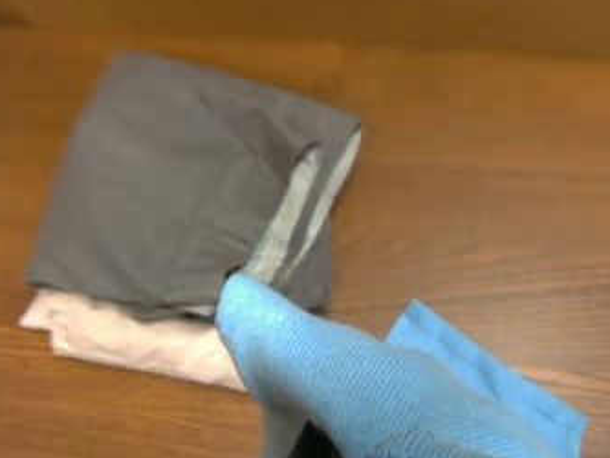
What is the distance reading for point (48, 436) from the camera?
55.5 centimetres

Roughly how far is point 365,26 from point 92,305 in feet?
1.367

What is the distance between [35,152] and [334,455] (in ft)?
2.260

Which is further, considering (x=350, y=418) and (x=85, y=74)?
(x=85, y=74)

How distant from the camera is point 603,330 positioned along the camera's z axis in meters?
0.539

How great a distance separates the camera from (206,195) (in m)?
0.550

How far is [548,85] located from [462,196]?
18.1cm

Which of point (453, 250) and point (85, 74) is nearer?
point (453, 250)

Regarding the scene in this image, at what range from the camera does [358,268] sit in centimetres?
59.1

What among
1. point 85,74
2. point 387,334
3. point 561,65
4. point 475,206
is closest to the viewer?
point 387,334

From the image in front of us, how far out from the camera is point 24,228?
649mm

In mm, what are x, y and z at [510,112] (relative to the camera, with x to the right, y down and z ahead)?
(231, -131, 650)

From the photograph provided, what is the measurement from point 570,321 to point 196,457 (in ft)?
1.202

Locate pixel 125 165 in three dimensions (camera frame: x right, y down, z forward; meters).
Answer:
(-0.158, -0.056, 0.548)

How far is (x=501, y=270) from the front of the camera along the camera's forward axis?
0.575m

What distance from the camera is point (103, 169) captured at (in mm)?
540

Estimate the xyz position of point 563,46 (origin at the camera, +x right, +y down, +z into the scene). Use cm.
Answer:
(30.0, -21.2, 66.5)

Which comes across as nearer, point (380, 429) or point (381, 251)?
point (380, 429)

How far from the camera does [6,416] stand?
0.567m

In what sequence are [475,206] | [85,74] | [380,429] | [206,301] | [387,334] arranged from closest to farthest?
[380,429], [206,301], [387,334], [475,206], [85,74]

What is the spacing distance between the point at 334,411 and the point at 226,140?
0.479 m

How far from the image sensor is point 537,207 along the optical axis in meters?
0.599

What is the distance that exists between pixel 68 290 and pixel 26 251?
152mm
